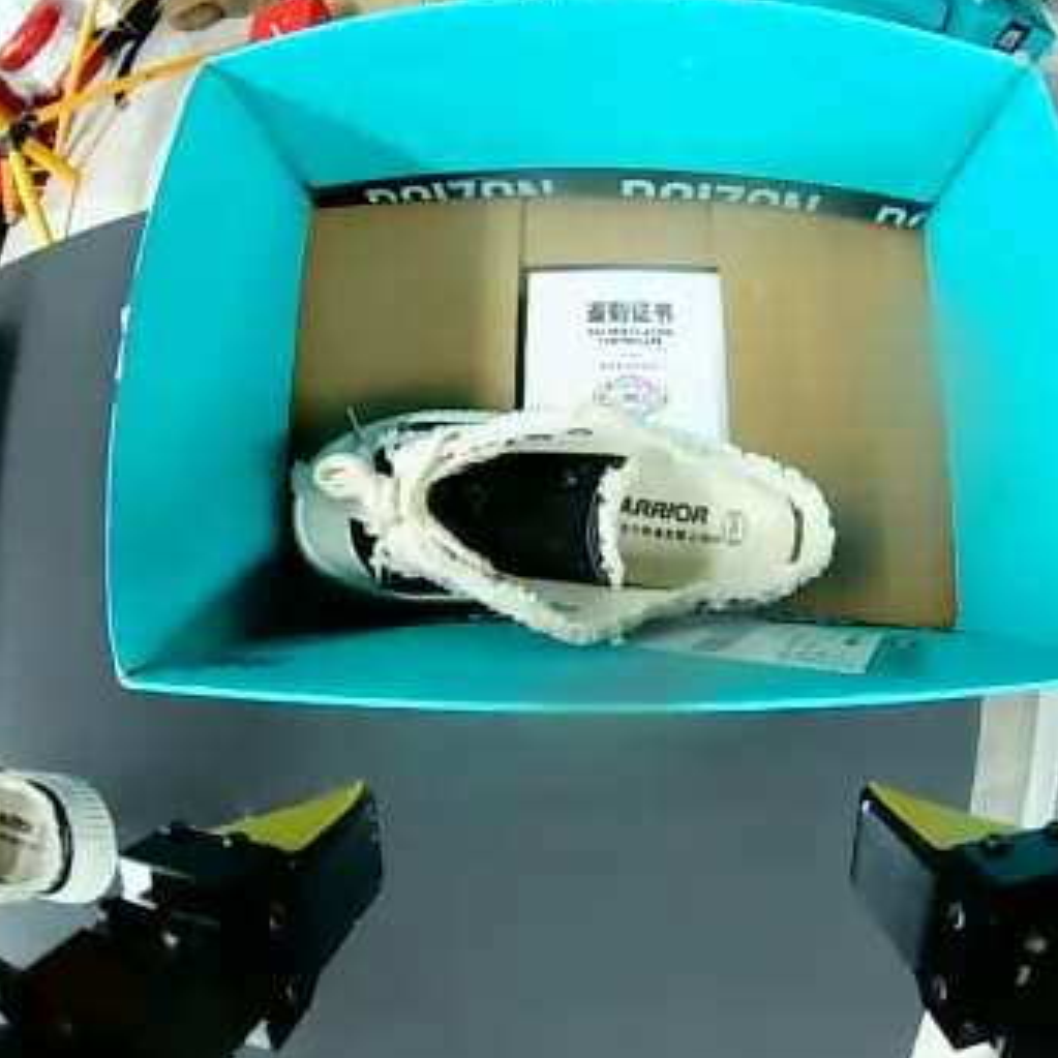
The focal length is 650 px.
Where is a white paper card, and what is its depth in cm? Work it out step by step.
Location: (625, 339)
Edges: (522, 353), (724, 353)
Apparent span = 724 - 522 = 202 px
Physical span ≈ 11.2 cm
Depth = focal length × physical span / apparent span = 650 × 11.2 / 202 = 36.0 cm
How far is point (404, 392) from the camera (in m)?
0.343
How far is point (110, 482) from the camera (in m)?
0.190
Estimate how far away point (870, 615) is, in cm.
34.2
